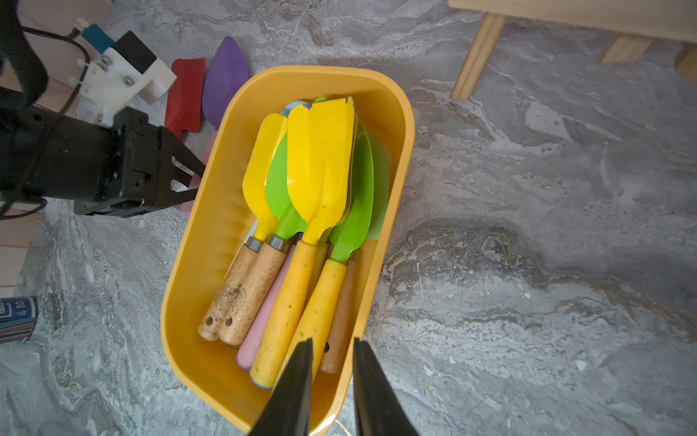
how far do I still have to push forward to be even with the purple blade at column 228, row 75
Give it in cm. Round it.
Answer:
28
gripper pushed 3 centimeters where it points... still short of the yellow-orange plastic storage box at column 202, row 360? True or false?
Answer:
true
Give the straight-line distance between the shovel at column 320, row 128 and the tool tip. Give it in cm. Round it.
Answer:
14
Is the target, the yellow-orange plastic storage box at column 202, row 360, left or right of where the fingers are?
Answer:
left
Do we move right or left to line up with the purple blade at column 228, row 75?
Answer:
left
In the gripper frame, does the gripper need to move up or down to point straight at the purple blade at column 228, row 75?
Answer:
up
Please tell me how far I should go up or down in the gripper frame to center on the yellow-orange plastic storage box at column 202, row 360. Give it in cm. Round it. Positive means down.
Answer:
10
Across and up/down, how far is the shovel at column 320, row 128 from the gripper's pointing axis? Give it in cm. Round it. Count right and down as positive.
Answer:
-1, -6
